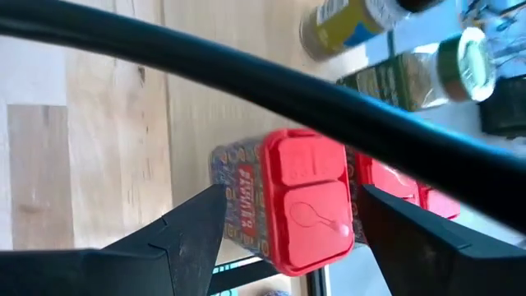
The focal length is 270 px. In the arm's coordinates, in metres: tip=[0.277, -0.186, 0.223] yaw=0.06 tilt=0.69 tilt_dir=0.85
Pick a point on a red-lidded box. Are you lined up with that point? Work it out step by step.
Red-lidded box: pixel (308, 197)
Going straight down, the gripper lands at: (285, 193)
Gap right in the picture ≈ 0.012 m
Gap up in the picture ≈ -0.002 m
Picture right, in the arm's axes = (cos(yaw), sin(yaw)) = (cos(0.06), sin(0.06)) = (0.998, 0.060)
Picture up, in the arm's axes = (-sin(yaw), cos(yaw)) = (-0.060, 0.998)
Move = gap right × picture right + gap up × picture up = 0.012 × (0.998, 0.060) + (-0.002) × (-0.060, 0.998) = (0.012, -0.001) m
New position = tip + move = (0.277, -0.186) + (0.012, -0.001) = (0.289, -0.187) m
Distance to move = √(0.012² + (-0.001)²) = 0.012 m
Lined up (within 0.02 m)? 0.012 < 0.02, so yes
